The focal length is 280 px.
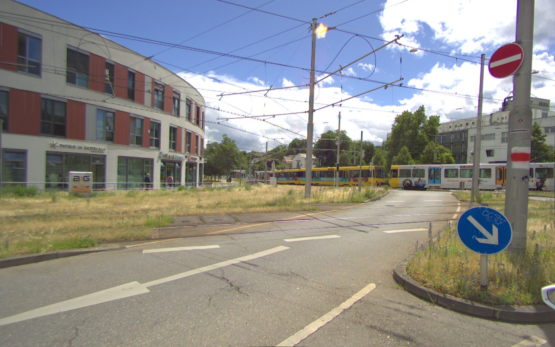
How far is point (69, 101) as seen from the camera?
21907 millimetres

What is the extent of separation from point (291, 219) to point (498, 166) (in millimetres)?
36291

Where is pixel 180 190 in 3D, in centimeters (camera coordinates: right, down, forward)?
(-716, 106, 2055)

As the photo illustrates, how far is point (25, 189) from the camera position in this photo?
1513 centimetres

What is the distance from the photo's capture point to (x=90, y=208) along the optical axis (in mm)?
11043

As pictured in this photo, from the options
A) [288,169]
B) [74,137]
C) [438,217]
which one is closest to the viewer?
[438,217]

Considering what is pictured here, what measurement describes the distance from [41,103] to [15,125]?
7.30 feet

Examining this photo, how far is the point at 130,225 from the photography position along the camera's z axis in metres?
8.07

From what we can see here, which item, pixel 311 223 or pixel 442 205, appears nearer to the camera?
pixel 311 223

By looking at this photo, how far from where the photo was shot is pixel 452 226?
398 cm

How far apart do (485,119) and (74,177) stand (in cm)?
9067

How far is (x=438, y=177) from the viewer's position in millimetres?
37727

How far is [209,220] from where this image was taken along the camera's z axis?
352 inches

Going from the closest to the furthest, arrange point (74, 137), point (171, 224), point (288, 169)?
point (171, 224)
point (74, 137)
point (288, 169)

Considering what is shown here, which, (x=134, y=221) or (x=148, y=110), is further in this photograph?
(x=148, y=110)

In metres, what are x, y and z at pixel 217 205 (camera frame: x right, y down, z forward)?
(-2.73, 1.27, 12.52)

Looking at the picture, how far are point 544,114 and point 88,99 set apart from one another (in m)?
74.9

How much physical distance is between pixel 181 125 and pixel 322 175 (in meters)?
26.8

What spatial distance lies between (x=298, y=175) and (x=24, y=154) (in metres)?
44.5

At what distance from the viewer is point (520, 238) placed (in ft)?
19.1

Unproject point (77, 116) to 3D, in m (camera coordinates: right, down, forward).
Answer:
(-15.94, -4.49, 22.40)

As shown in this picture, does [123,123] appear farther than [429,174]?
No

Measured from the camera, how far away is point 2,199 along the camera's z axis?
13139 millimetres
